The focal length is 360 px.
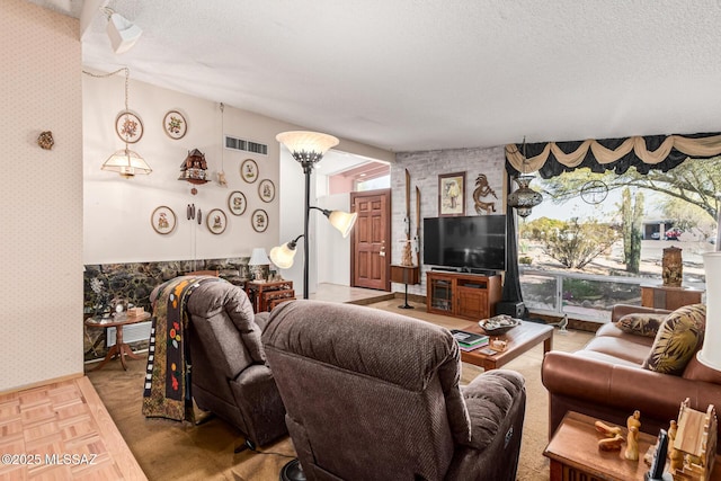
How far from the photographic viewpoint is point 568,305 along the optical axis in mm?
5047

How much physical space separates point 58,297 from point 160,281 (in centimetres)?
116

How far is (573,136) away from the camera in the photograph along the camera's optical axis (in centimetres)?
469

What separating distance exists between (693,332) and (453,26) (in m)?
2.21

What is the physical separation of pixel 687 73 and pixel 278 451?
13.3ft

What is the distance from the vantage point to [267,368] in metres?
2.05

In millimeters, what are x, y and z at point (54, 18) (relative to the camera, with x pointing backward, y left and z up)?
(-2621, 2206, 1601)

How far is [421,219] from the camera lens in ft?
20.6

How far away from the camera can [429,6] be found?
2244 mm

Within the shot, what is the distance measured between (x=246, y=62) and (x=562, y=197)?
4354 millimetres

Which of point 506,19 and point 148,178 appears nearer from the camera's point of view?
point 506,19

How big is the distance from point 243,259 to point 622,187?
16.0 feet

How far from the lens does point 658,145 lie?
171 inches

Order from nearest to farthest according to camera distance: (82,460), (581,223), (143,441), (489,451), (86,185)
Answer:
(489,451) → (82,460) → (143,441) → (86,185) → (581,223)

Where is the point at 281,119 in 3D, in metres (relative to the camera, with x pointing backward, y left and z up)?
(-4.77, 1.04, 1.58)

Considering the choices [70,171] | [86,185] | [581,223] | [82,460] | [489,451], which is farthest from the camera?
[581,223]

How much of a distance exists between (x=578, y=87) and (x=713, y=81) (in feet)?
3.29

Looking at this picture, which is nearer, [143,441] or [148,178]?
[143,441]

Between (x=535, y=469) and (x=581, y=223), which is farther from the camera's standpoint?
(x=581, y=223)

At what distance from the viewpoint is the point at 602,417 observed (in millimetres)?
1778

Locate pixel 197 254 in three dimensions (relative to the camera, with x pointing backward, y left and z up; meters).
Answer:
(-4.10, 1.84, -0.15)

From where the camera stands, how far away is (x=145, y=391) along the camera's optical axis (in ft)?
7.39

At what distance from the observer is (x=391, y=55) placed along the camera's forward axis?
9.44ft
